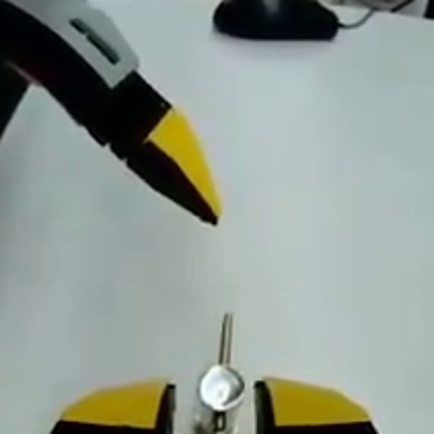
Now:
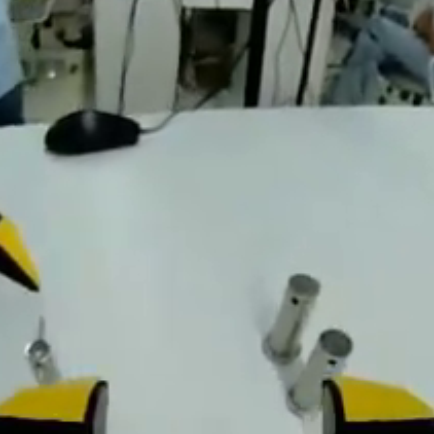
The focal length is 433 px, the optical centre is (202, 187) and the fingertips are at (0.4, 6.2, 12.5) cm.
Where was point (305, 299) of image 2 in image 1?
out of view
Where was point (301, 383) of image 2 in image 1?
out of view
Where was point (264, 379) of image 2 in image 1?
out of view
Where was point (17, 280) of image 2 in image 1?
[186, 206]
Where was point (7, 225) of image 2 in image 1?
[177, 121]
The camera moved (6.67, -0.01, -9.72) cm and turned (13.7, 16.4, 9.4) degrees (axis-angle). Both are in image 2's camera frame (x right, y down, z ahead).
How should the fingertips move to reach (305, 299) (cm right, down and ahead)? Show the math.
In image 1: out of view, so can't triangulate
Depth by eye ≈ 23.4 cm
Right of the camera ≈ 5.8 cm
Down from the camera ≈ 6.3 cm
From the fingertips = (right, down, depth) - fingertips = (5.8, 6.3, 23.4) - (0.4, 6.2, 12.5) = (5.4, 0.1, 10.9) cm
Is that point where the fingertips would close? no
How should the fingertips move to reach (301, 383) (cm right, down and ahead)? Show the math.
In image 1: out of view, so can't triangulate
Depth by eye ≈ 22.3 cm
Right of the camera ≈ 5.6 cm
Down from the camera ≈ 11.1 cm
From the fingertips = (right, down, depth) - fingertips = (5.6, 11.1, 22.3) - (0.4, 6.2, 12.5) = (5.2, 4.9, 9.8) cm
Is that point where the fingertips would close? no
